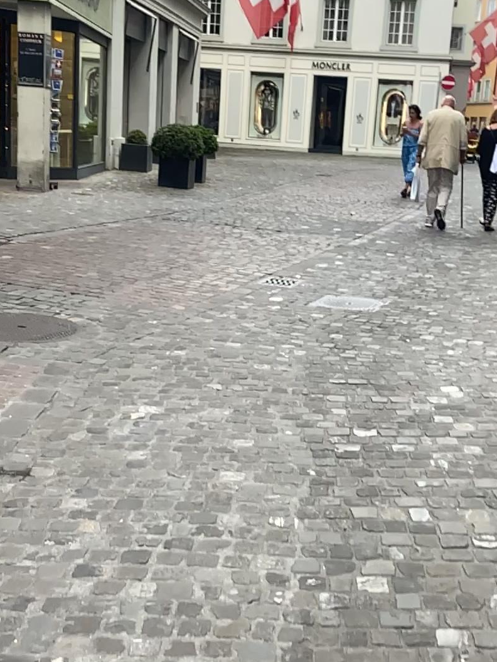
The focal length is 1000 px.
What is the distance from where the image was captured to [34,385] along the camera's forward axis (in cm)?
485

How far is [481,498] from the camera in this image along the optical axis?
3673 mm

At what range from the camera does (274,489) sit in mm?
3732

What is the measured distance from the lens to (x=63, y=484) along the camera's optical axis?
12.2ft

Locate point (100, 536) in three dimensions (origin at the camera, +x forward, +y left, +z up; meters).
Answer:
(3.30, 0.48, -0.67)

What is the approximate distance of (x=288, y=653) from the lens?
2608 millimetres

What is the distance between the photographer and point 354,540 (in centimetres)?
330

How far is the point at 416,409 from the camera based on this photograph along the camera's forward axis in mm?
4747

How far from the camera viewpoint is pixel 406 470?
13.0 ft

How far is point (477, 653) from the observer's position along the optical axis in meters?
2.61
